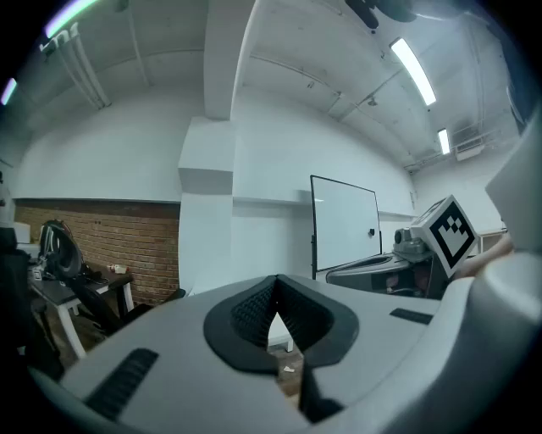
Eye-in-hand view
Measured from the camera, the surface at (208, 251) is 91 centimetres away.
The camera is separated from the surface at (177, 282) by 93 centimetres.
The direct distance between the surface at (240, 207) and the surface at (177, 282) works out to 94 centimetres.
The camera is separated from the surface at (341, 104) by 161 centimetres.
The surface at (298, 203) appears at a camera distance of 136 centimetres.
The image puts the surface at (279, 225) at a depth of 134 centimetres.
